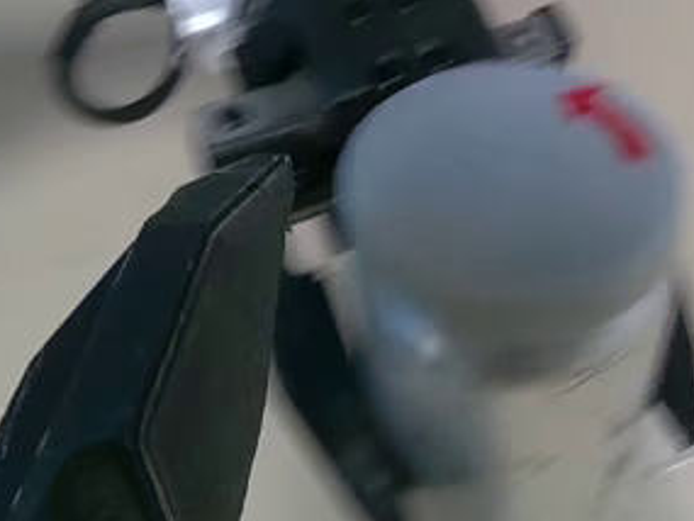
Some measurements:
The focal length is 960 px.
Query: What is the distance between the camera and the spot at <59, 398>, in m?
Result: 0.085
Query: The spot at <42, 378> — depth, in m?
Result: 0.088
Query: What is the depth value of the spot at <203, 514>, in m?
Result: 0.093
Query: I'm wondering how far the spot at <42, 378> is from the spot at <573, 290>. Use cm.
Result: 6.4
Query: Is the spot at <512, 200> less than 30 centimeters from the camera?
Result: Yes
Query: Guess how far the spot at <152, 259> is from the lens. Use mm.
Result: 98
